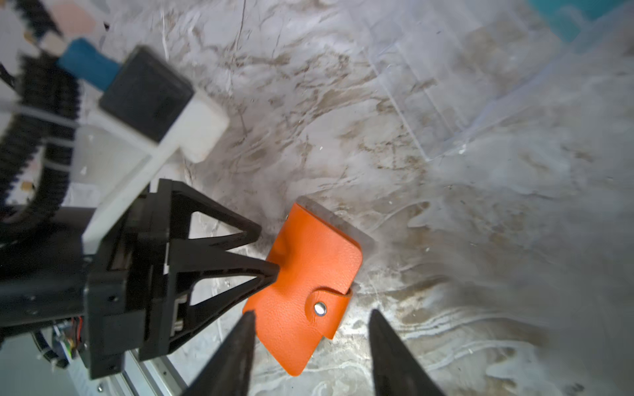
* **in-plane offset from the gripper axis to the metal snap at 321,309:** Right 7 mm, down 58 mm.
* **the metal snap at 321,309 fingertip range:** 78 mm.
